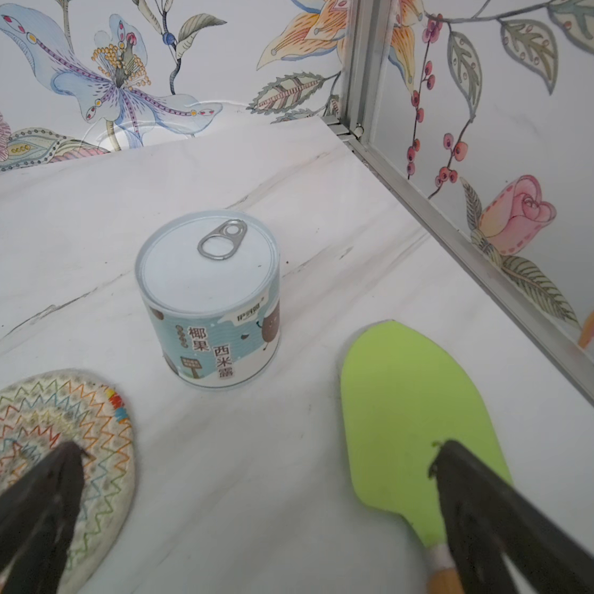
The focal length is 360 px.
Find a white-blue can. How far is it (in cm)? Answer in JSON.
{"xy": [211, 297], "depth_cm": 16.7}
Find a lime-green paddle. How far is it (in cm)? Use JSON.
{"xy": [410, 409], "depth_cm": 18.0}
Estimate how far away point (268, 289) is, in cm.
17.1
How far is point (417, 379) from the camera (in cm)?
19.0
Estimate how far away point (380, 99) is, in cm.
44.6
